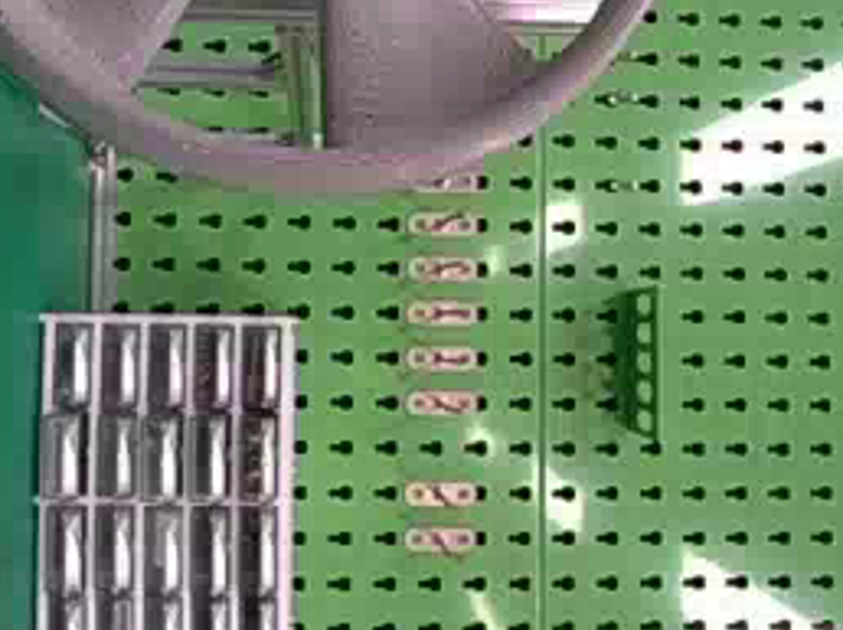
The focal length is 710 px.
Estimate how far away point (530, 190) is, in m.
0.81
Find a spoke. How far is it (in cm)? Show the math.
Location: (423, 60)
Opposite edges: (324, 19), (487, 14)
Size in the image = √((487 − 324)² + (19 − 14)²) = 163 px
Physical size ≈ 6.4 cm
Distance from the camera = focal length × physical size / size in the image = 710 × 6.4 / 163 = 27.9 cm
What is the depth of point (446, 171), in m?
0.25
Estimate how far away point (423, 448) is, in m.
0.80
